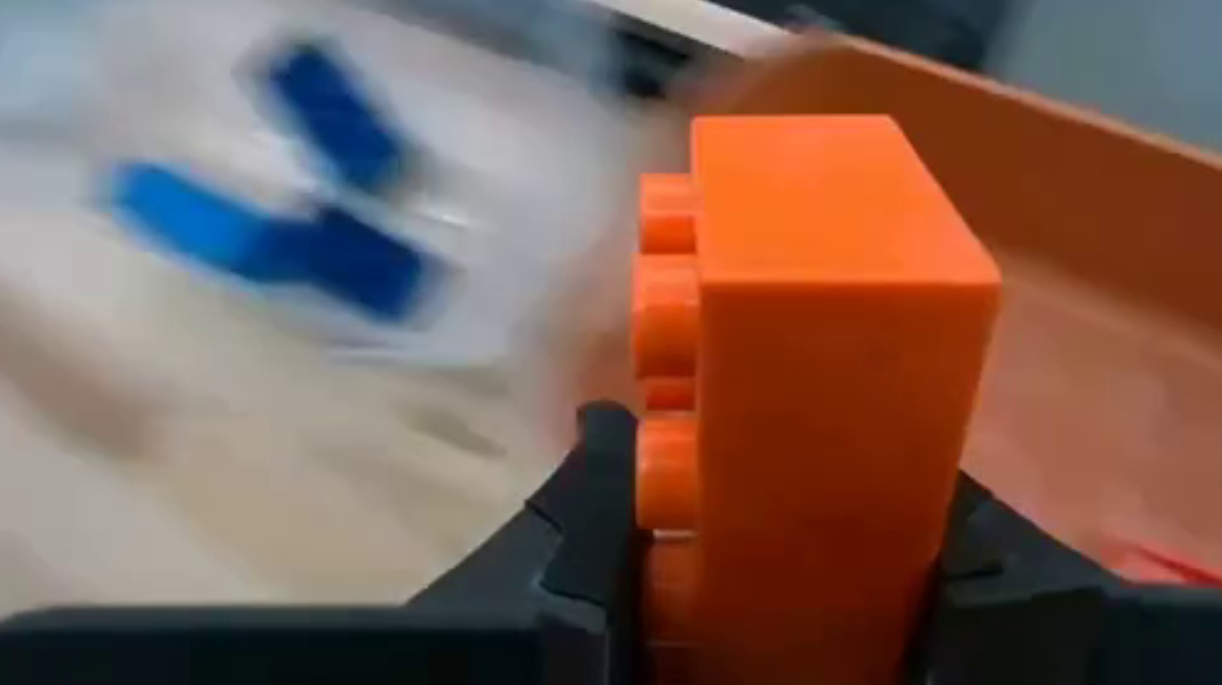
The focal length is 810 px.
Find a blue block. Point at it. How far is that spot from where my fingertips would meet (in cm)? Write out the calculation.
Where the fingertips would meet: at (717, 446), depth ≈ 10.9 cm
Blue block: at (347, 132), depth ≈ 30.5 cm
Forward = object depth - fingertip depth = 30.5 - 10.9 = 19.6 cm
Right of the fingertips ≈ -12.1 cm
Down from the fingertips ≈ -8.6 cm
Distance = sqrt(forward^2 + right^2 + down^2) = sqrt(19.6^2 + (-12.1)^2 + (-8.6)^2) = 24.6 cm
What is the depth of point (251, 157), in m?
0.346
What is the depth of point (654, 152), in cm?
30.8
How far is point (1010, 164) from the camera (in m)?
0.225
